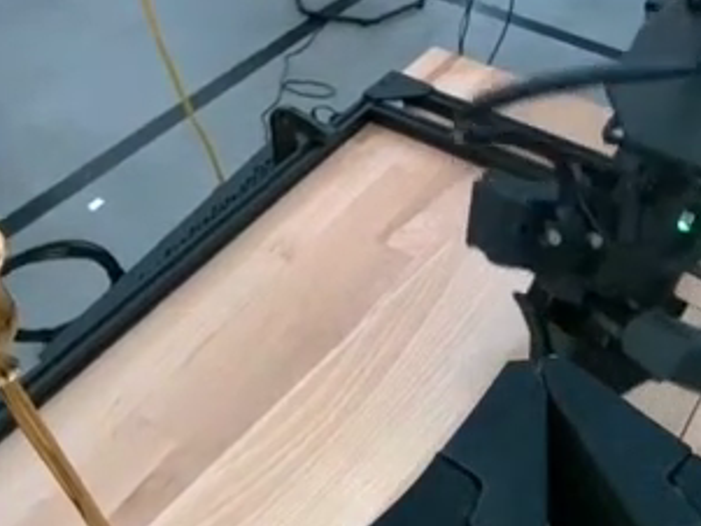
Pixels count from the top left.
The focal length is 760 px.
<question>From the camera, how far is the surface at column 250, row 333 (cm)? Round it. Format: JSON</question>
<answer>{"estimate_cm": 67}</answer>
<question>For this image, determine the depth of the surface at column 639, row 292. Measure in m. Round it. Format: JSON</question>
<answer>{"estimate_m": 0.33}</answer>
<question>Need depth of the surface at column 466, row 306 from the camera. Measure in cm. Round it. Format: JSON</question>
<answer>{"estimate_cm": 49}</answer>
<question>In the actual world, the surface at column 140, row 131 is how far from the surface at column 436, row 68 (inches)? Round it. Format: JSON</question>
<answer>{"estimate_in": 58}</answer>
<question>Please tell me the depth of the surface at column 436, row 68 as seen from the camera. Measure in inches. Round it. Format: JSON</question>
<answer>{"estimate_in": 37}</answer>
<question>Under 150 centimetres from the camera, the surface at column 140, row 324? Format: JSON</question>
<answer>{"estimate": true}</answer>
